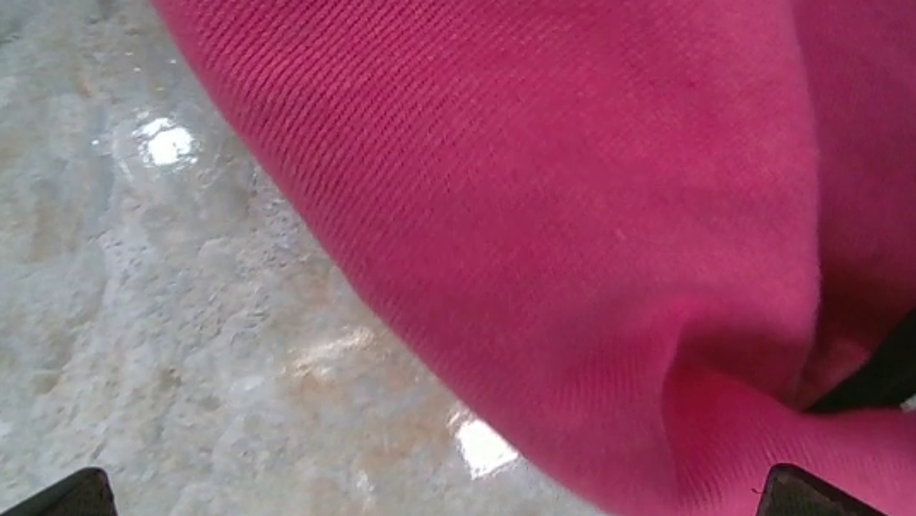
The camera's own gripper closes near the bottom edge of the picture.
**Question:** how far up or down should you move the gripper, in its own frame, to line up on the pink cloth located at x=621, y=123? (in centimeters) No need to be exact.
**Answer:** Up 5 cm

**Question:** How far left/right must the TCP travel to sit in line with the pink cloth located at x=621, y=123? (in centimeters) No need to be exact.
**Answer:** Right 3 cm

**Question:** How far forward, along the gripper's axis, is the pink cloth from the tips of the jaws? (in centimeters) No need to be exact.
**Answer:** 4 cm

